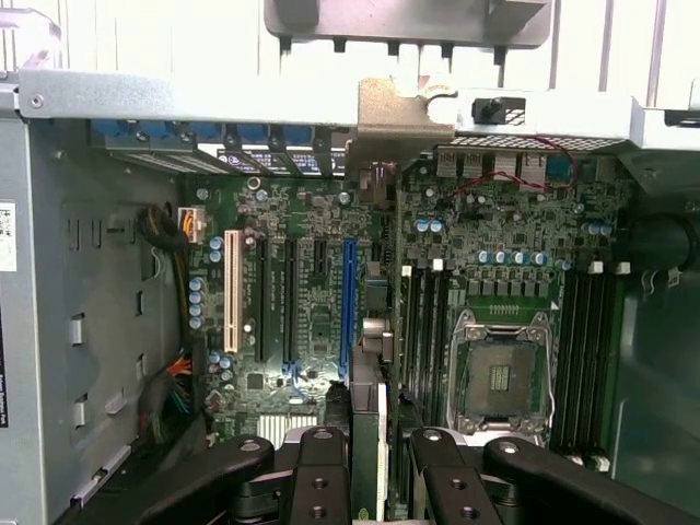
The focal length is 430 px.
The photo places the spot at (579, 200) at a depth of 31.1 centimetres.
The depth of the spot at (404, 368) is 31.7 centimetres.
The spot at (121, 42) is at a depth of 30.9 centimetres.
